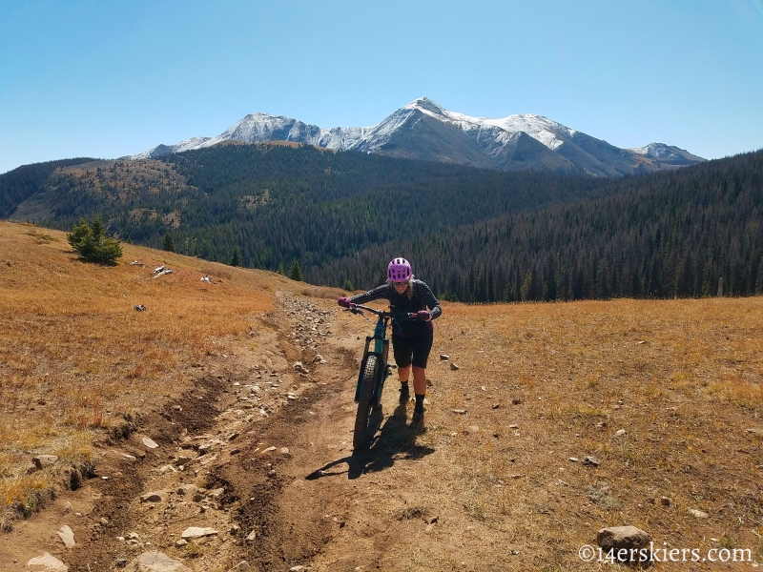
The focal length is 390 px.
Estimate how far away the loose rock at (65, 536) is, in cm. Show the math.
Opposite edges: (61, 527), (74, 546)
Physical size ≈ 30.7 cm
Apparent size = √((74 − 61)² + (546 − 527)²) = 23 px
Distance = focal length × physical size ÷ apparent size = 390 × 30.7 ÷ 23 = 520.6 cm
